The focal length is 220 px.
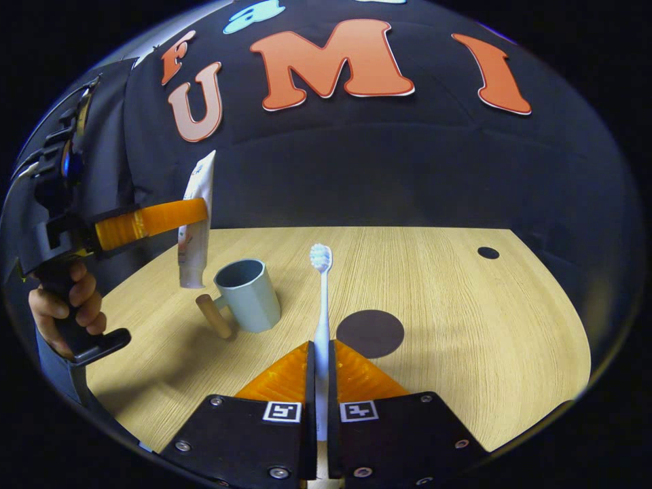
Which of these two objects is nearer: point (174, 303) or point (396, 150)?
point (174, 303)

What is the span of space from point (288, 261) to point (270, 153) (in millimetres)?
355

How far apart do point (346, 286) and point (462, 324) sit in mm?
221

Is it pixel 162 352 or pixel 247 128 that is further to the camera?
pixel 247 128

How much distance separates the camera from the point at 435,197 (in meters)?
0.52

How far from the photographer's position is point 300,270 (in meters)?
0.46

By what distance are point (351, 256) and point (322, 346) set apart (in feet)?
1.24

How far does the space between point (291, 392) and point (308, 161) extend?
587 mm

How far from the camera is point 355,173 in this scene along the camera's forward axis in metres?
0.54

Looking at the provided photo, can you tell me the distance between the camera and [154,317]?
32.9cm

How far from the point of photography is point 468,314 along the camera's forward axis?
0.28 metres

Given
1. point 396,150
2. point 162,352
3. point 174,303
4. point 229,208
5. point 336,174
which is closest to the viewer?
point 162,352

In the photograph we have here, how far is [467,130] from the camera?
14.26 inches

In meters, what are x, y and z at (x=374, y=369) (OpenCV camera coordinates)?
(0.027, 0.077, 0.098)

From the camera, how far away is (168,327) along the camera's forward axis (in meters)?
0.30

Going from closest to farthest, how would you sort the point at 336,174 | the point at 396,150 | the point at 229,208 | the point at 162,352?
the point at 162,352 < the point at 396,150 < the point at 336,174 < the point at 229,208

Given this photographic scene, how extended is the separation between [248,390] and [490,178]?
63.4cm

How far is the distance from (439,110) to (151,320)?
82.4 centimetres

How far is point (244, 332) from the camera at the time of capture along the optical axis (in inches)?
11.72

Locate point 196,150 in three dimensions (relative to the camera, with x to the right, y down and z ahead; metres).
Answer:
(-0.453, -0.384, 0.602)

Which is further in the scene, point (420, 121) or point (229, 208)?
point (229, 208)

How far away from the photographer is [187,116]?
51.7 cm

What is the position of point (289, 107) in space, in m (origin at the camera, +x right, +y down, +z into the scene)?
(-0.091, -0.407, 0.457)
